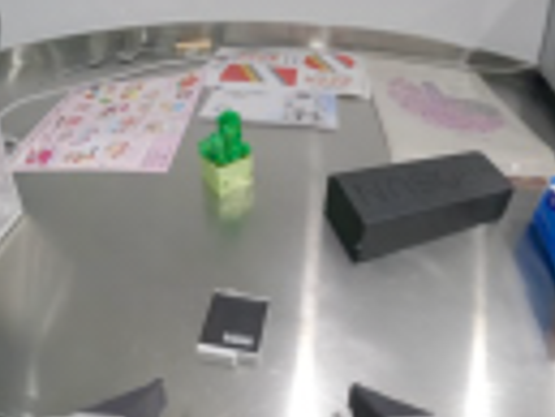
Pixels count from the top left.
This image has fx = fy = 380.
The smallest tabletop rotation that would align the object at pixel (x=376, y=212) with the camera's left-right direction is 19°.
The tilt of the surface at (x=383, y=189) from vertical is 89°.
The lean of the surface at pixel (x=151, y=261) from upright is 90°.
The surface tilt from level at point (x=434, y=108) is 0°.
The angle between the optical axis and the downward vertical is 47°.
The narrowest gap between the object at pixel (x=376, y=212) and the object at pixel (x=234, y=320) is 3 inches.
